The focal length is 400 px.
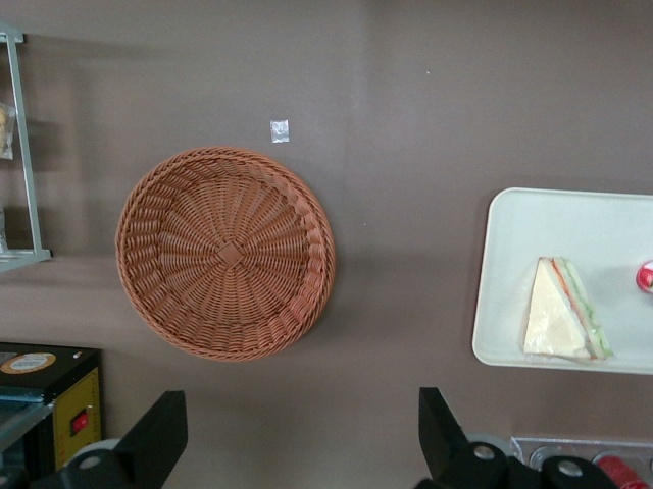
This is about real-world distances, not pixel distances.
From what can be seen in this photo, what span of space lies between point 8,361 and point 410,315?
1.877 feet

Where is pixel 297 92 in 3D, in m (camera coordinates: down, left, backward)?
(-0.218, 0.044, -0.542)

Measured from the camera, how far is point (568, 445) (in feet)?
2.031

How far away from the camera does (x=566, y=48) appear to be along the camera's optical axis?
52.4 centimetres

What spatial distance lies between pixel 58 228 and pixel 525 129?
0.687 m

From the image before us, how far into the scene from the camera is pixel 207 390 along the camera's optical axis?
62.2cm

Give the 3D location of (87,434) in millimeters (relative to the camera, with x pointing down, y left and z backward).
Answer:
(273, 360, -583)

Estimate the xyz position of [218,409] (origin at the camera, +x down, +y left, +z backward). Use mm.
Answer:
(253, 176, -628)

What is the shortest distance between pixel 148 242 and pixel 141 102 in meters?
0.197

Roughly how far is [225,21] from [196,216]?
26.6cm

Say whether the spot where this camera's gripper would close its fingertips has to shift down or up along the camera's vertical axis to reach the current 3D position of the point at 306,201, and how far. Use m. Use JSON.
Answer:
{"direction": "up", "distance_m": 0.116}

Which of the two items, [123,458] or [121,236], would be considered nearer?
[123,458]

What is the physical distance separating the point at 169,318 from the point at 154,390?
0.147 m

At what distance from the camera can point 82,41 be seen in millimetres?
537

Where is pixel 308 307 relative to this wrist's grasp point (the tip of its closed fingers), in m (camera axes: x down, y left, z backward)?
(0.025, 0.017, -0.378)

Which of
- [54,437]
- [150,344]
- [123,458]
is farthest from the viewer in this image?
[150,344]

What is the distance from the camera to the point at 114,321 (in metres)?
0.606

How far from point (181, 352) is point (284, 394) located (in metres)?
0.173

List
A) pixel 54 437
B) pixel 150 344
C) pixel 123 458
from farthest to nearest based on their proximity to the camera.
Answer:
1. pixel 150 344
2. pixel 54 437
3. pixel 123 458

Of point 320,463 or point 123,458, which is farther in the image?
point 320,463

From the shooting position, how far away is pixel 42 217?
0.581 metres

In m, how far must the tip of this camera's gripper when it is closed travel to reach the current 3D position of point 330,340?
0.447

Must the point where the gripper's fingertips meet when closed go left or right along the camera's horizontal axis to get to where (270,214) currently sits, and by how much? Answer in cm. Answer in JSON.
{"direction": "left", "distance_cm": 7.1}

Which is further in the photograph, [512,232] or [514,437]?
[514,437]

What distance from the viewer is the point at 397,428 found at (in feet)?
2.051

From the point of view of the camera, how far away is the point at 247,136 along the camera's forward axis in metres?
0.553

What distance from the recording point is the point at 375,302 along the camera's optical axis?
0.590 m
